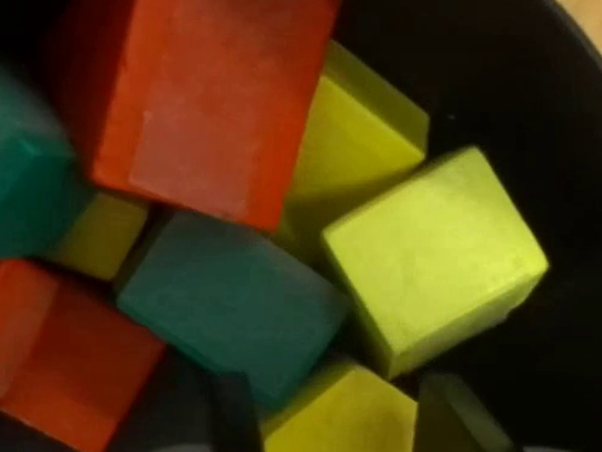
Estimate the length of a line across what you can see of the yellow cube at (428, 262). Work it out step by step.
Physical size ≈ 3.4 cm
Edge pixels: (355, 303), (518, 213)
Size in the image = √((518 - 355)² + (303 - 213)²) = 186 px
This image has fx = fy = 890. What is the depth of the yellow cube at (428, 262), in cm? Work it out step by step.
Depth = focal length × physical size / size in the image = 890 × 3.4 / 186 = 16.3 cm
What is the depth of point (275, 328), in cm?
17.1
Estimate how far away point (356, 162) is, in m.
0.168
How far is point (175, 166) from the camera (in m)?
0.150
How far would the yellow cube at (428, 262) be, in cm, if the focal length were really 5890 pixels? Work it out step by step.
Depth = focal length × physical size / size in the image = 5890 × 3.4 / 186 = 107.7 cm
